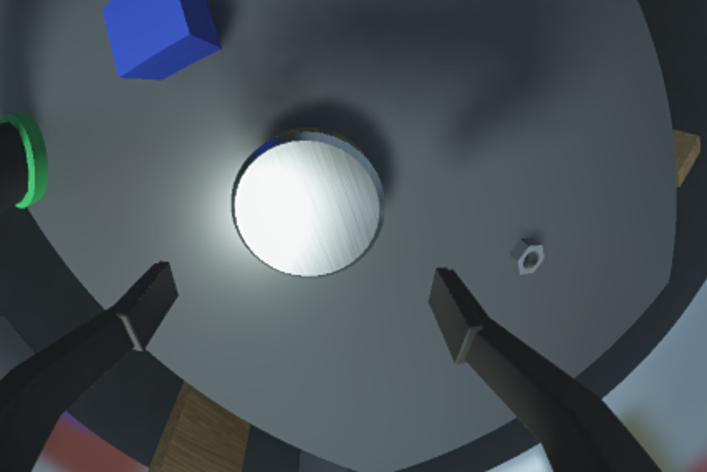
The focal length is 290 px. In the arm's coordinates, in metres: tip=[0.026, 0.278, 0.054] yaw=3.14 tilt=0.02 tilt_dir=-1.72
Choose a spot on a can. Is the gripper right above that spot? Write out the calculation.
Can: at (308, 202)
Spot straight below the gripper: (307, 225)
Error right in the picture ~ 0.001 m
Error up in the picture ~ 0.013 m
Picture right, in the arm's axes = (cos(yaw), sin(yaw)) = (cos(3.14), sin(3.14)) = (-1.000, 0.002)
Picture up, in the arm's axes = (-sin(yaw), cos(yaw)) = (-0.002, -1.000)
Move = error right * picture right + error up * picture up = 0.001 * (-1.000, 0.002) + 0.013 * (-0.002, -1.000) = (-0.001, -0.013) m
New position = tip + move = (0.026, 0.278) + (-0.001, -0.013) = (0.025, 0.265) m
Distance to move = sqrt((-0.001)**2 + (-0.013)**2) = 0.013 m
Lined up (within 0.02 m)? 0.013 < 0.02, so yes
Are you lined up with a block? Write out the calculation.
Block: at (159, 25)
Spot straight below the gripper: (307, 225)
Error right in the picture ~ -0.072 m
Error up in the picture ~ 0.108 m
Picture right, in the arm's axes = (cos(yaw), sin(yaw)) = (cos(3.14), sin(3.14)) = (-1.000, 0.002)
Picture up, in the arm's axes = (-sin(yaw), cos(yaw)) = (-0.002, -1.000)
Move = error right * picture right + error up * picture up = -0.072 * (-1.000, 0.002) + 0.108 * (-0.002, -1.000) = (0.072, -0.108) m
New position = tip + move = (0.026, 0.278) + (0.072, -0.108) = (0.098, 0.170) m
Distance to move = sqrt(0.072**2 + (-0.108)**2) = 0.130 m
Lined up (within 0.02 m)? 0.130 >= 0.02, so no
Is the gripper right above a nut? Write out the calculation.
Nut: at (530, 260)
Spot straight below the gripper: (307, 225)
Error right in the picture ~ 0.179 m
Error up in the picture ~ -0.048 m
Picture right, in the arm's axes = (cos(yaw), sin(yaw)) = (cos(3.14), sin(3.14)) = (-1.000, 0.002)
Picture up, in the arm's axes = (-sin(yaw), cos(yaw)) = (-0.002, -1.000)
Move = error right * picture right + error up * picture up = 0.179 * (-1.000, 0.002) + (-0.048) * (-0.002, -1.000) = (-0.179, 0.048) m
New position = tip + move = (0.026, 0.278) + (-0.179, 0.048) = (-0.153, 0.326) m
Distance to move = sqrt((-0.179)**2 + 0.048**2) = 0.185 m
Lined up (within 0.02 m)? 0.185 >= 0.02, so no
